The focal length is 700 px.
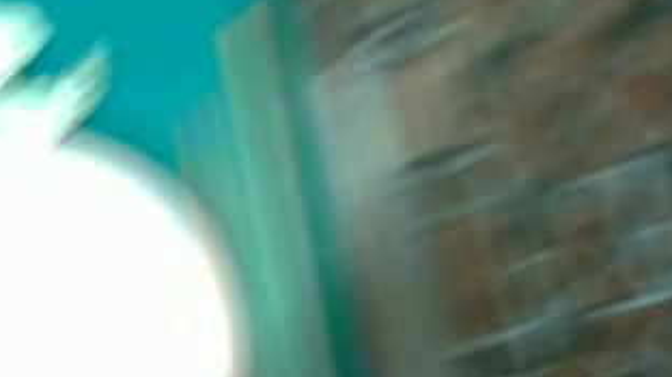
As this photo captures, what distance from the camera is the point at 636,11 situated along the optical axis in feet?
0.929

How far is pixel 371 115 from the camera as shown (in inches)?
11.57

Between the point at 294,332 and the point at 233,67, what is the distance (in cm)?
11.8

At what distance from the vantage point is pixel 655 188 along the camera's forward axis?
0.278 meters

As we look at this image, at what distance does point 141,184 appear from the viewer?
0.305 m

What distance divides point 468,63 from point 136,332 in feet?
0.601

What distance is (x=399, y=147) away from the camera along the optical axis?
0.957ft

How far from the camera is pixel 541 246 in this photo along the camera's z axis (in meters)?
0.286

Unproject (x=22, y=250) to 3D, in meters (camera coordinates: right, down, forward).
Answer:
(-0.142, 0.028, 0.308)

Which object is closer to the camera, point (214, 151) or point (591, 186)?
point (591, 186)

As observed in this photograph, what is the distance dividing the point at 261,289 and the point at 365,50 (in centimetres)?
11.1

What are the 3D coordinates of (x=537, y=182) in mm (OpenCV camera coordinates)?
(80, -3, 285)

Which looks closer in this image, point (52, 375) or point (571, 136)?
point (571, 136)

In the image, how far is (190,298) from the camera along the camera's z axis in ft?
0.988

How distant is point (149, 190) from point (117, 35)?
0.072m

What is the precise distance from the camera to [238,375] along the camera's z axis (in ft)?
0.981

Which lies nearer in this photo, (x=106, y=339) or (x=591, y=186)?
(x=591, y=186)

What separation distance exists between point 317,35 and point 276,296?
0.371 ft

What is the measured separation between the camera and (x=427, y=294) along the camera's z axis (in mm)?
291

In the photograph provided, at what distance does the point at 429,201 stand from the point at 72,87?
0.164 meters

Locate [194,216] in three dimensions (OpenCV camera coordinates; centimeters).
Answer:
(-6.2, 1.2, 30.3)
